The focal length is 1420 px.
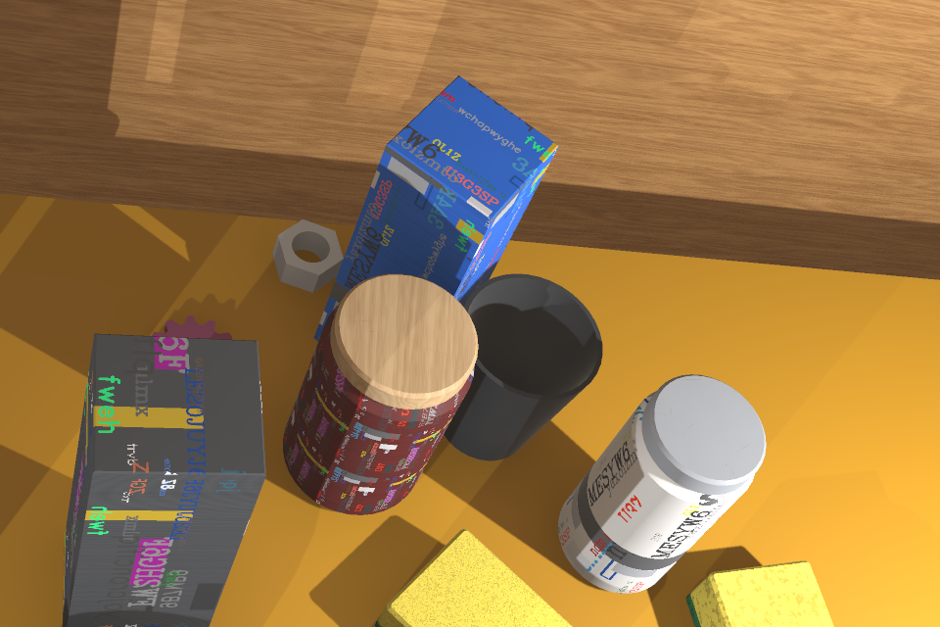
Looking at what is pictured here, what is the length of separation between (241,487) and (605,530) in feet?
0.899

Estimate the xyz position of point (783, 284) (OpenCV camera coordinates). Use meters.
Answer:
(0.231, -0.021, 1.045)

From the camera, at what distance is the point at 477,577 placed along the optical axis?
80.5 centimetres

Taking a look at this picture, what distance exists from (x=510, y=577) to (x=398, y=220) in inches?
8.38

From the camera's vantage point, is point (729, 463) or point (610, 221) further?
point (610, 221)

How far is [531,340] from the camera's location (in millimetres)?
883

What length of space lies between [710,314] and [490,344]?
7.79 inches

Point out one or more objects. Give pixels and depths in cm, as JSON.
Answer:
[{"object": "box", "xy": [446, 196], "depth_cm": 74.9}, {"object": "cup", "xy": [528, 358], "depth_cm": 89.3}]

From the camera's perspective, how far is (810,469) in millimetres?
956

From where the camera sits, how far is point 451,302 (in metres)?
0.771

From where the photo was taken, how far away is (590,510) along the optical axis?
821mm

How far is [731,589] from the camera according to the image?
0.842 meters

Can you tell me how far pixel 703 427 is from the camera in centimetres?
76.4

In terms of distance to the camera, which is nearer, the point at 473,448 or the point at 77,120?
the point at 473,448

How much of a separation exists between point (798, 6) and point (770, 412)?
1.032 ft

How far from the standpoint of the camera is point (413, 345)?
29.45 inches

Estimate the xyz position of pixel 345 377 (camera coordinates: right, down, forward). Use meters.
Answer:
(-0.065, 0.034, 0.743)

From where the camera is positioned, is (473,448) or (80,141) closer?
(473,448)
